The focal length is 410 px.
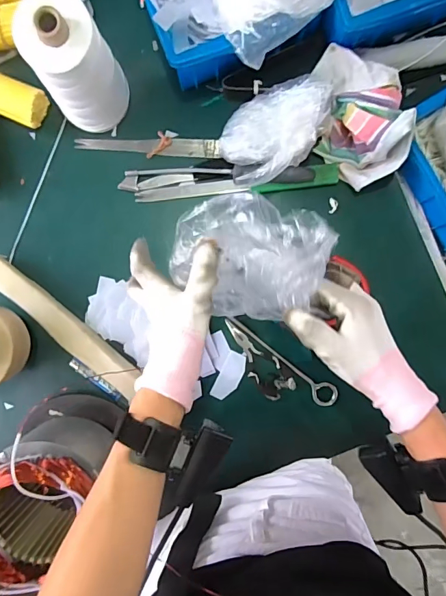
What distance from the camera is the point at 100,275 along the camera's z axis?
1.841ft

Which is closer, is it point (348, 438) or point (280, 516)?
point (280, 516)

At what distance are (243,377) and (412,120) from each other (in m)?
0.362

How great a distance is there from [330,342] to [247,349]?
0.215 meters

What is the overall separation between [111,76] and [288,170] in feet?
0.788

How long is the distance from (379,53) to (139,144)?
0.335m

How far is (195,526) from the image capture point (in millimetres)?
415

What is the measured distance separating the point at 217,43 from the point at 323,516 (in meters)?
0.529

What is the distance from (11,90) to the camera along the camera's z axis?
1.787ft

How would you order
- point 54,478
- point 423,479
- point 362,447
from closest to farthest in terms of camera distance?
point 423,479
point 54,478
point 362,447

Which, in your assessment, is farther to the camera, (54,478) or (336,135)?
(336,135)

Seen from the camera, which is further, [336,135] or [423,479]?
[336,135]

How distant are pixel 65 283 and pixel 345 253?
1.300ft

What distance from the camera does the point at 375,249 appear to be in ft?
1.878

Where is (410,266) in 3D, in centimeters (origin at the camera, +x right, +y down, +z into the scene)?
(24.8, -4.0, 55.6)

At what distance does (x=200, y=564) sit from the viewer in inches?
14.12

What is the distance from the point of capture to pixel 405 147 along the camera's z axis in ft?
1.623

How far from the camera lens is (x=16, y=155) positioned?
568 mm

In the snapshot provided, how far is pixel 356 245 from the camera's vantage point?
1.907 feet

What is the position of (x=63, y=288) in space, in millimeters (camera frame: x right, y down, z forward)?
(-225, -13, 565)

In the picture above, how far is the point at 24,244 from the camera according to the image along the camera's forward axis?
0.569m

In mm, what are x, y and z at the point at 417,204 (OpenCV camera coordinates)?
(255, -121, 557)

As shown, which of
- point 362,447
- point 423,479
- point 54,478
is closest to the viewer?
point 423,479
